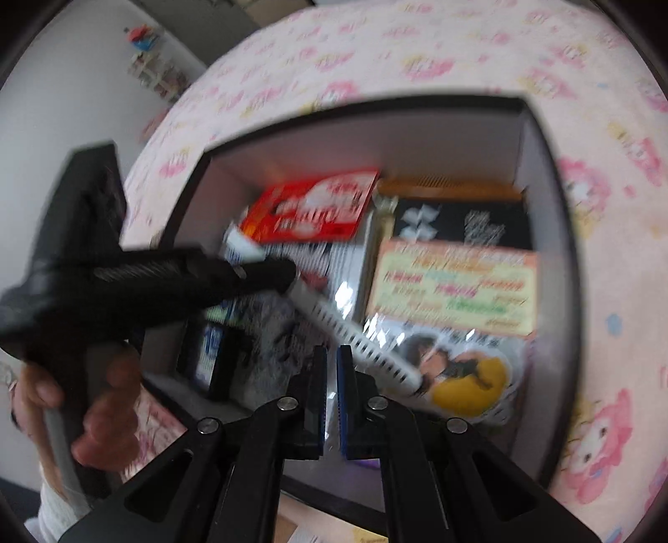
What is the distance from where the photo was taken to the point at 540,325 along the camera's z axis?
0.355ft

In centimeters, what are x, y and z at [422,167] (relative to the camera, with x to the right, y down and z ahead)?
(7.5, -9.6, 18.5)

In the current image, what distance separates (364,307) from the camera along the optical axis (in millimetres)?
172

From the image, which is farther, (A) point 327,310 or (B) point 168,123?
(B) point 168,123

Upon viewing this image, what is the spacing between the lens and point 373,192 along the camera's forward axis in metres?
0.20

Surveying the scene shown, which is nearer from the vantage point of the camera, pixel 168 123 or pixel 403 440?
pixel 403 440

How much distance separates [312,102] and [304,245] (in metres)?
0.28

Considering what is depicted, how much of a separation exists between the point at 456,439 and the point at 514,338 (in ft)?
0.30

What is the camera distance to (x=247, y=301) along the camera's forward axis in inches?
8.60

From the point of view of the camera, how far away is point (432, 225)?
0.16 meters

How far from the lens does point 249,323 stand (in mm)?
211

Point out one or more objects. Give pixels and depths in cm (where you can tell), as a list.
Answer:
- pink cartoon-print cloth [376, 54]
- long white perforated strip [359, 334]: 15.7 cm
- small dark box [209, 355]

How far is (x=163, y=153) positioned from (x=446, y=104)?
629mm

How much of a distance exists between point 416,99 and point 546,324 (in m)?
0.16

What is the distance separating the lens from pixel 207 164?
0.23 m

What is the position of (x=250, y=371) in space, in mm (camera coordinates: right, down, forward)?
(-66, 70, 197)

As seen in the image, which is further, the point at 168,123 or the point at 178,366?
the point at 168,123

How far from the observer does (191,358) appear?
9.02 inches
